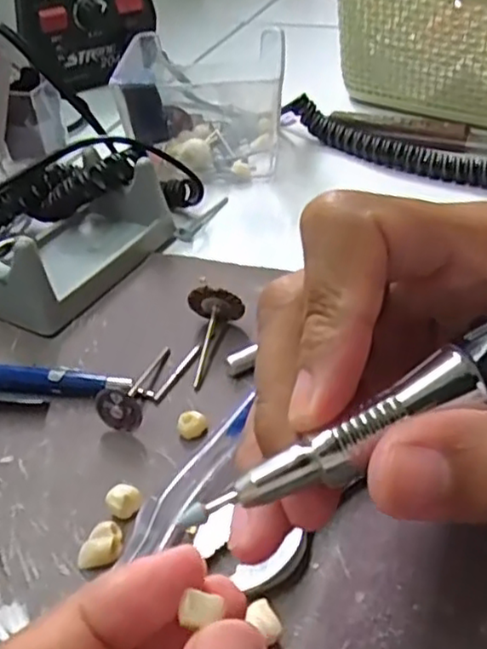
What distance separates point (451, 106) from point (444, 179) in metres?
0.079

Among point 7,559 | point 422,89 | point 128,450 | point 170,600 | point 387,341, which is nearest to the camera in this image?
point 170,600

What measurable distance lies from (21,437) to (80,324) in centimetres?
6.5

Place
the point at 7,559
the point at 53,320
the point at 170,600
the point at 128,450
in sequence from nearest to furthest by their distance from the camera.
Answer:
the point at 170,600, the point at 7,559, the point at 128,450, the point at 53,320

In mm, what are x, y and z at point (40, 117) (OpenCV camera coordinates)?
(-123, -126, 411)

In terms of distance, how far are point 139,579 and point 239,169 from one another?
0.302m

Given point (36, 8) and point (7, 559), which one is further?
point (36, 8)

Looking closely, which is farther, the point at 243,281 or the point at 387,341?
the point at 243,281

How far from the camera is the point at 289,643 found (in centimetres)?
18.5

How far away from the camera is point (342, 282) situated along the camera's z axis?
0.133m

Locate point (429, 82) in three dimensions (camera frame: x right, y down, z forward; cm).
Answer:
(12.0, -15.6, 42.7)

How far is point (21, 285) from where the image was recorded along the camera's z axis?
28.7cm

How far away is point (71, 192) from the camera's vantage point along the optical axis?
338mm

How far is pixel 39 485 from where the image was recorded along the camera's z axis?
0.233m

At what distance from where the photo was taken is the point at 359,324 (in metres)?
0.132

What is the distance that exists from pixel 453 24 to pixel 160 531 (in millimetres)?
343

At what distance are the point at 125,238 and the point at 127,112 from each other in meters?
0.082

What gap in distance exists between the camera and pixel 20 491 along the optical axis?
0.759 feet

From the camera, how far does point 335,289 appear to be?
0.134 m

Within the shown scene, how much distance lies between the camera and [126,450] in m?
0.244

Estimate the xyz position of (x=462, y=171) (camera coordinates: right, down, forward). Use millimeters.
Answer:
(124, -86, 376)

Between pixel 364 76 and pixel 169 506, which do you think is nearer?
pixel 169 506

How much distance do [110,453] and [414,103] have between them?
322mm
